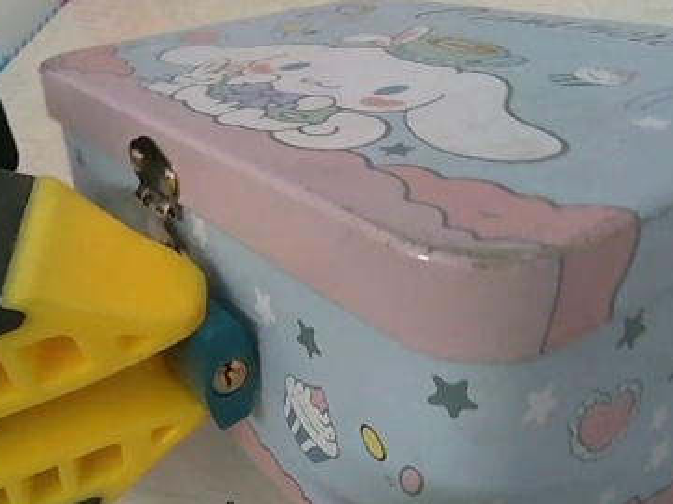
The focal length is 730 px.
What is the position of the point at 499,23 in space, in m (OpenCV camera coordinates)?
(0.040, -0.057, 0.191)

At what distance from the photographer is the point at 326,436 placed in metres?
0.126

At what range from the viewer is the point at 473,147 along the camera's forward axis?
113 mm

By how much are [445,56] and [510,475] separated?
3.72 inches

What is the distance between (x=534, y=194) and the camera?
97 millimetres

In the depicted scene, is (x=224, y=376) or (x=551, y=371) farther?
(x=224, y=376)

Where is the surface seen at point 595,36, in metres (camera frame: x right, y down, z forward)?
(0.056, -0.047, 0.170)

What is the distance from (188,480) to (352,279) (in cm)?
17.5

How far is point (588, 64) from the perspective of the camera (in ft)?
0.490

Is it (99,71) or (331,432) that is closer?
(331,432)

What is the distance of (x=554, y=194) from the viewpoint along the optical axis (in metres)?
0.096

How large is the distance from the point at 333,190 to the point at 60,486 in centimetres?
8.8

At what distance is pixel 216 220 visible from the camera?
0.129 m

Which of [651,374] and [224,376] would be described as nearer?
[651,374]

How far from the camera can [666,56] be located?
0.151m

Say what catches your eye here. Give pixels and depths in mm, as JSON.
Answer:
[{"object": "padlock", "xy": [225, 371], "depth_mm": 138}]

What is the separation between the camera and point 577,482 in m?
0.114

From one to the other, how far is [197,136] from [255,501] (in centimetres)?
14.5
